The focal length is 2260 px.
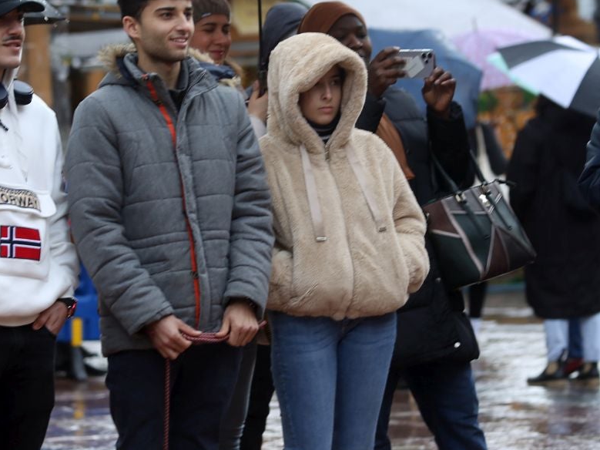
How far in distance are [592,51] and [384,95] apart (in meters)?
7.11

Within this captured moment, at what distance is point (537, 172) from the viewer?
1471 centimetres

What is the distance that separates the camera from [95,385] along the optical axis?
1526 cm

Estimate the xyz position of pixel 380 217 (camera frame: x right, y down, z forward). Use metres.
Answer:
(0.24, -0.02, 6.77)

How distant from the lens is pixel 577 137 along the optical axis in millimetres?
14583

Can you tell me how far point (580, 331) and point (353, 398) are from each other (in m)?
8.03

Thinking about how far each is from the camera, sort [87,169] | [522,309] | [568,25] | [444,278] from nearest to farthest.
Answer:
1. [87,169]
2. [444,278]
3. [522,309]
4. [568,25]

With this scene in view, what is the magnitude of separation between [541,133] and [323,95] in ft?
26.5

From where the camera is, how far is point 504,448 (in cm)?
1129

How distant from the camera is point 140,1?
6.53 m

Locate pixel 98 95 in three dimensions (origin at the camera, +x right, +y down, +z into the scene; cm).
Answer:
(-57, -37, 643)

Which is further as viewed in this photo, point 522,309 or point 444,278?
point 522,309

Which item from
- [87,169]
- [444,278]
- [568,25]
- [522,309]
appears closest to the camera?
[87,169]

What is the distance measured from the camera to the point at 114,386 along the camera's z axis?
6.43m

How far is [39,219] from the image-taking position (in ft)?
20.9

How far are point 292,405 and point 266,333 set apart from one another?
12.9 inches

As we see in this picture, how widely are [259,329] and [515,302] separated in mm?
16919

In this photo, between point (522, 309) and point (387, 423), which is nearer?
point (387, 423)

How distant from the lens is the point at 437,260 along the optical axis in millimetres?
7482

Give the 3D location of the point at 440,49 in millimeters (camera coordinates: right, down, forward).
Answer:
(982, -1227, 15853)

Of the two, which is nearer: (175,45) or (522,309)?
(175,45)

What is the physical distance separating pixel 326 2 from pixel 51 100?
1196 centimetres

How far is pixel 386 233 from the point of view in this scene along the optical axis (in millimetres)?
6770
